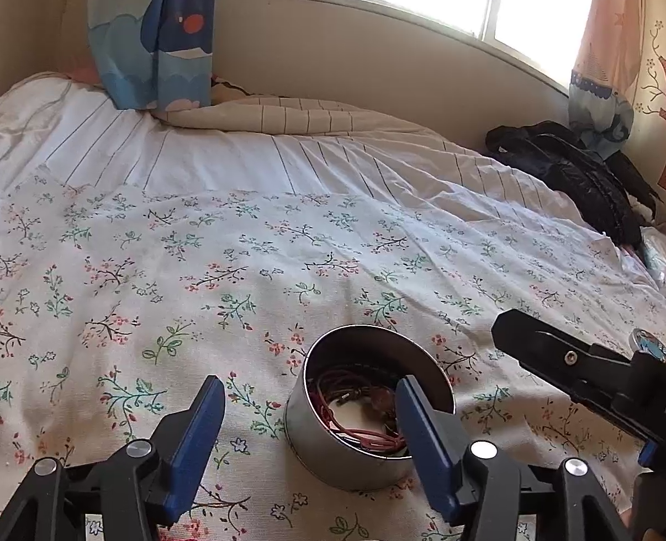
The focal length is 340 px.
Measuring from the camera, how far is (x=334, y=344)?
0.216 m

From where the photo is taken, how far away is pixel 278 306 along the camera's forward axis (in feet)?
0.891

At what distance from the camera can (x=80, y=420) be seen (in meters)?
0.148

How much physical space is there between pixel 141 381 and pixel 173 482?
5.73 inches

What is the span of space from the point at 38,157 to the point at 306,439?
0.554m

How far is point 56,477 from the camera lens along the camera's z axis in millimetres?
48

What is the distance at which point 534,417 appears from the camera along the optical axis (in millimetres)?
212

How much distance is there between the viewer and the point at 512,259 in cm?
42.9

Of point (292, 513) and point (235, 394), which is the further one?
point (235, 394)

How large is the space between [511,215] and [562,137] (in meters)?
0.589

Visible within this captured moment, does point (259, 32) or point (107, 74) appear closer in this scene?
point (107, 74)

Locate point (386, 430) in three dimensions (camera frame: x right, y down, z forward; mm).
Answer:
(37, 105, 205)

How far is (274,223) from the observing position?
420 millimetres

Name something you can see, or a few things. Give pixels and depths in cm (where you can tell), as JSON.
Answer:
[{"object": "round metal tin", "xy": [355, 423]}, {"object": "floral bedspread", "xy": [144, 296], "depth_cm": 25.0}, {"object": "dark jacket", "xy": [581, 173], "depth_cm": 76.4}]

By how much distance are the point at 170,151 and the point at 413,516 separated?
679 millimetres

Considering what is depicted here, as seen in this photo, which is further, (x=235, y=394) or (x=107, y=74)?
(x=107, y=74)

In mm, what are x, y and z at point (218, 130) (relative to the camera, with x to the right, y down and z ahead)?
(-260, -332, 719)

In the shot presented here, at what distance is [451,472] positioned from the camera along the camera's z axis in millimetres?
69
